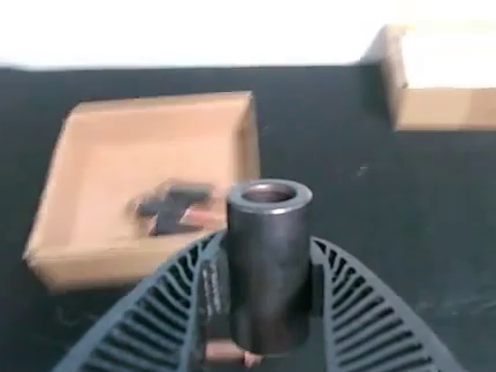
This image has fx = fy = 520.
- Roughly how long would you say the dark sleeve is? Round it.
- 0.04 m
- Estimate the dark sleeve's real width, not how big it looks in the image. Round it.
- 0.02 m
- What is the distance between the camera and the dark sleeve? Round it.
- 0.12 m
